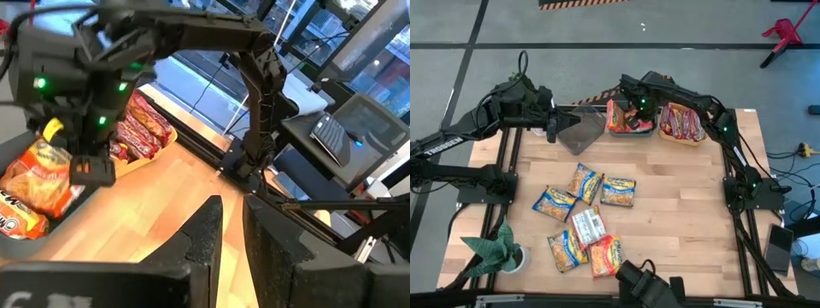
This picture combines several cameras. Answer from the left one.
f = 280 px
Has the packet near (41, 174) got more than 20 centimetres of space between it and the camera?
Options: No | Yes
Yes
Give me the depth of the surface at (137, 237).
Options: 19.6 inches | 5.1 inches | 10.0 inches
19.6 inches
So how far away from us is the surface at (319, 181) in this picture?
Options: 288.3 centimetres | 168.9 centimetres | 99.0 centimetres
168.9 centimetres
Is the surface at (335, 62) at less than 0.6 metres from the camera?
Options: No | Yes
No
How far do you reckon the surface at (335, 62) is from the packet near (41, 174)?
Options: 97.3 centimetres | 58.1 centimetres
97.3 centimetres
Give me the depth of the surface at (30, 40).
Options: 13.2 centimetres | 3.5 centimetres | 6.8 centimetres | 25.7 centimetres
25.7 centimetres
